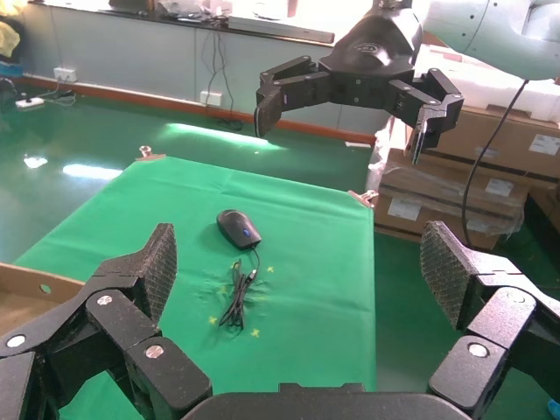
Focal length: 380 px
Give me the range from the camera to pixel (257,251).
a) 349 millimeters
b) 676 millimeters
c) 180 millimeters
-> b
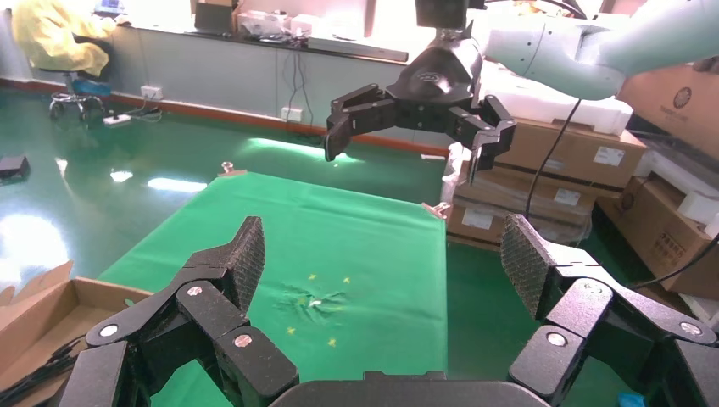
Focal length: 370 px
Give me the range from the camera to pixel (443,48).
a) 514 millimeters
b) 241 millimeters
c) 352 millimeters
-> c
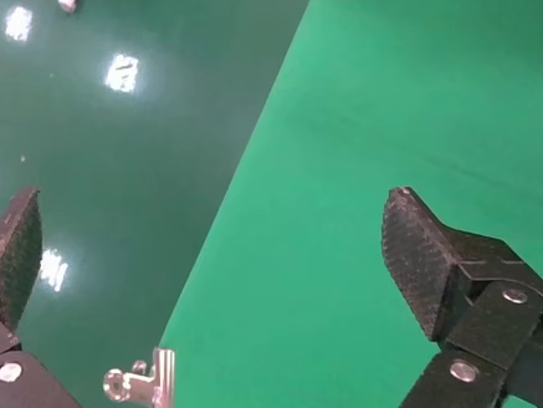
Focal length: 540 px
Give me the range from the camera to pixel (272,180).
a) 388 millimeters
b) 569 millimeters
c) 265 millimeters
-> a
